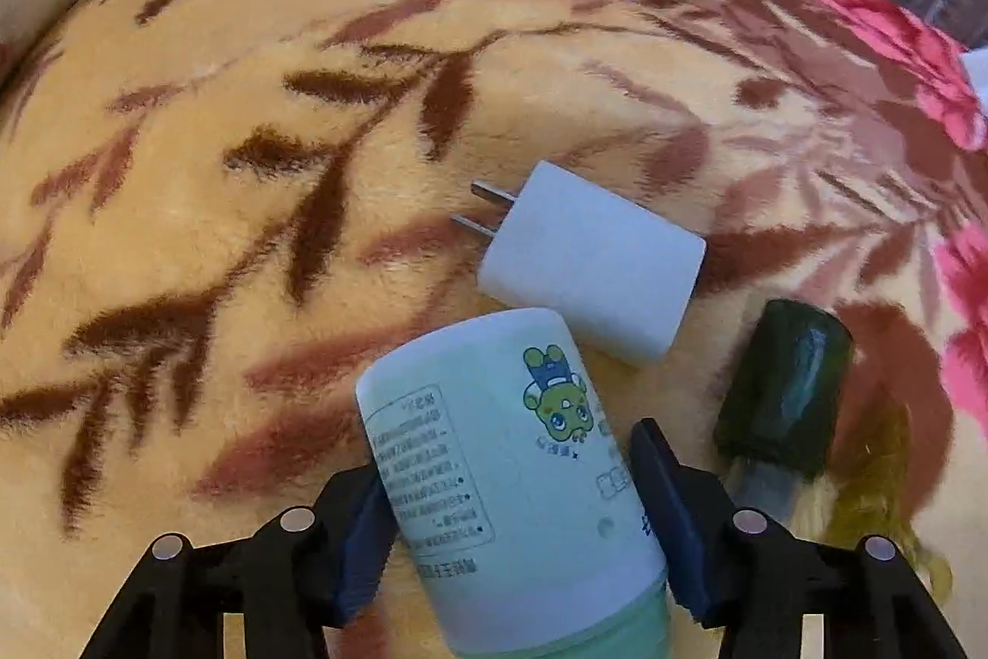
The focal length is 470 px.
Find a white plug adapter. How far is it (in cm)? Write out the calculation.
Pixel: (592, 273)
Opposite edges: (502, 221), (685, 309)
Size in pixels = √((685 − 502)² + (309 − 221)²) = 203 px
Actual size ≈ 5.1 cm
Distance = focal length × actual size ÷ size in pixels = 470 × 5.1 ÷ 203 = 11.8 cm
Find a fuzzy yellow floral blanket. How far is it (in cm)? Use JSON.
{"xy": [181, 189], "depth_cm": 12.1}
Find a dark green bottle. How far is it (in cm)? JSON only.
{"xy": [783, 395], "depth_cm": 11.0}
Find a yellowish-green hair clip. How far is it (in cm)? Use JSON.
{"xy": [874, 479], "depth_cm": 11.5}
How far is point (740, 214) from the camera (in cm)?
14.9
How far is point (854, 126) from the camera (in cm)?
20.2
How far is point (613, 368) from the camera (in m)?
0.127
